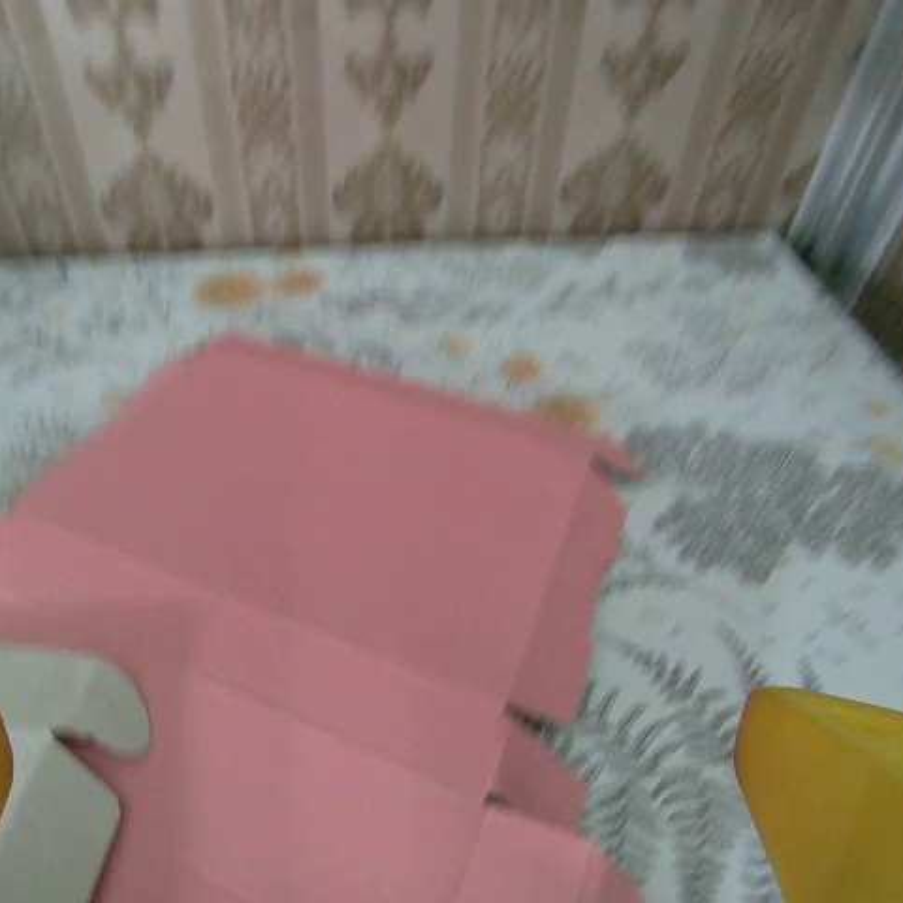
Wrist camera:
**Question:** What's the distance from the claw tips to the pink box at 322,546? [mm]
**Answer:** 168 millimeters

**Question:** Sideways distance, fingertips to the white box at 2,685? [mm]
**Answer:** 108 millimeters to the left

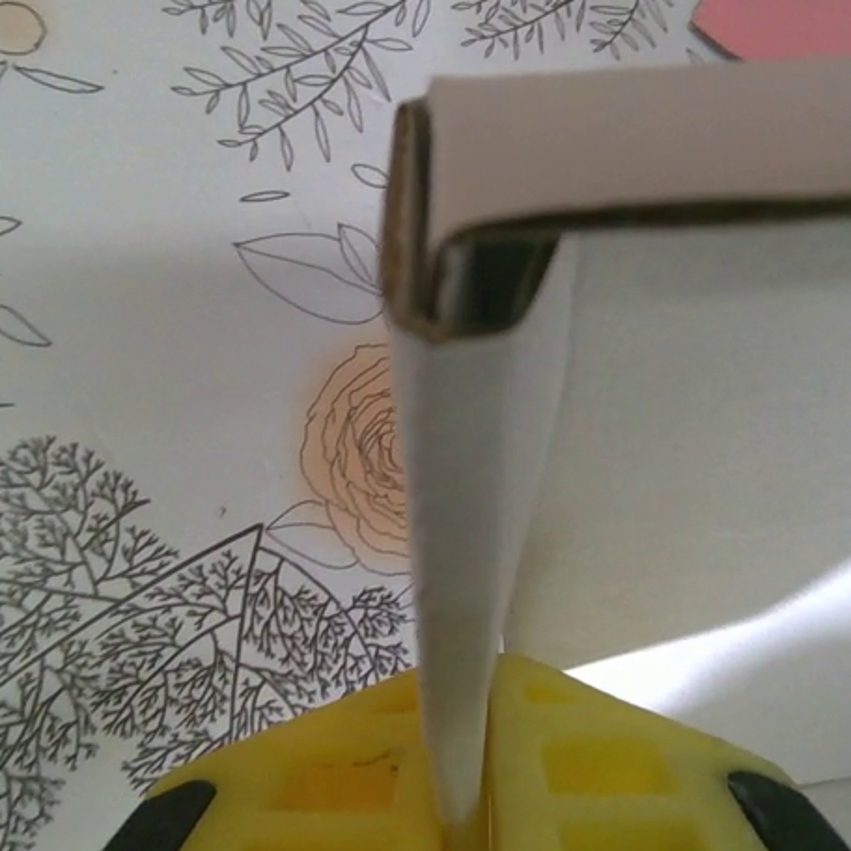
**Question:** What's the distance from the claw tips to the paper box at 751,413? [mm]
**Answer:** 62 millimeters

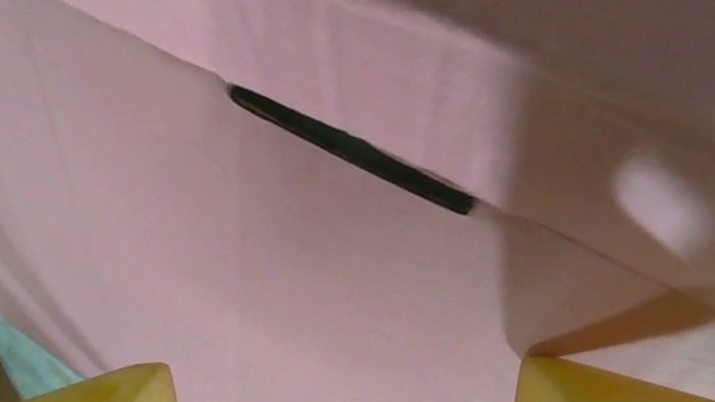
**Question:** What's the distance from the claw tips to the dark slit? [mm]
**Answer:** 38 millimeters

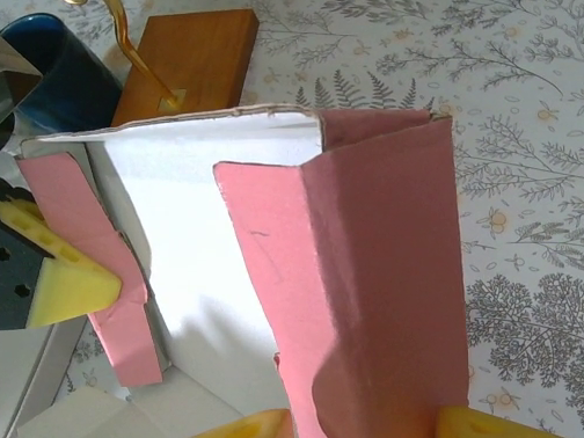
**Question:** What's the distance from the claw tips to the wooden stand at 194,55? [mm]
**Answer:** 446 millimeters

